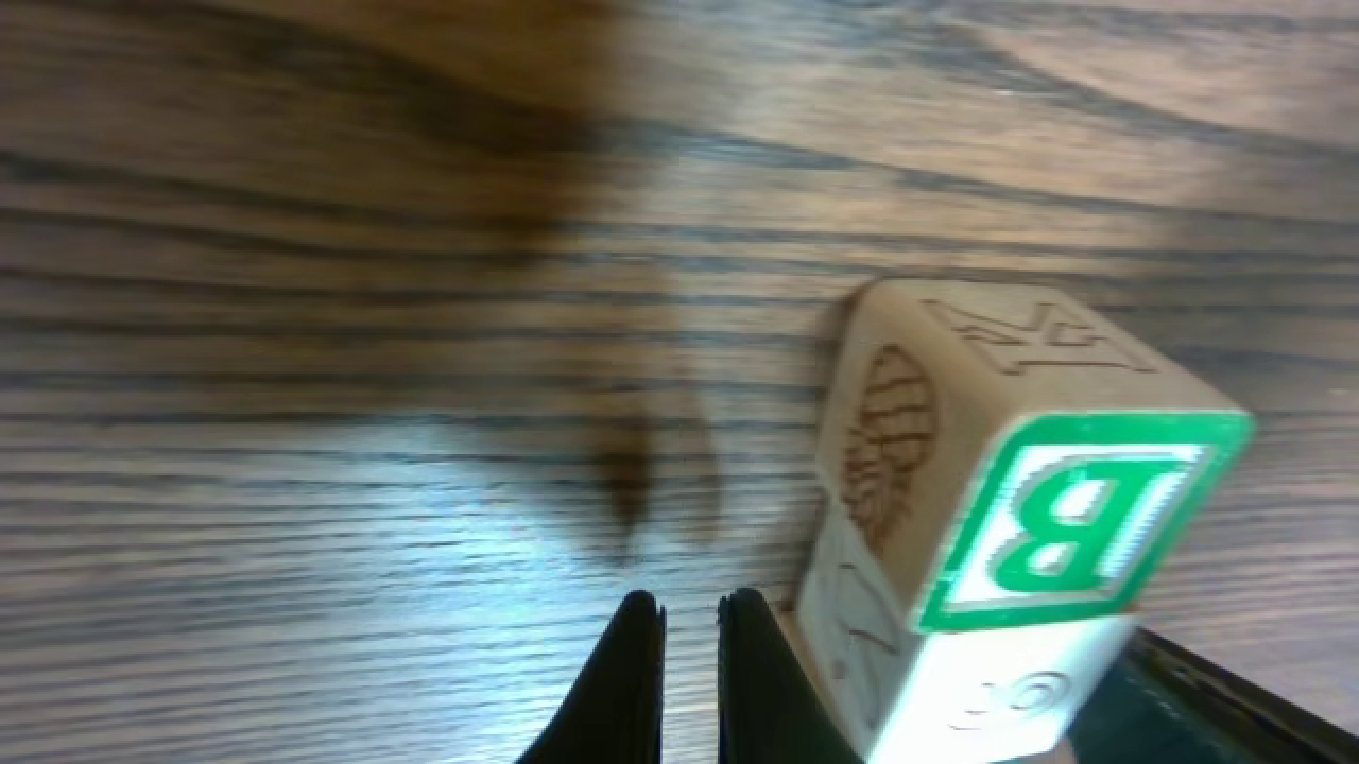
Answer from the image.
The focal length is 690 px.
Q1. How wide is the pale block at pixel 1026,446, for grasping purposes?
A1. Roughly 42 mm.

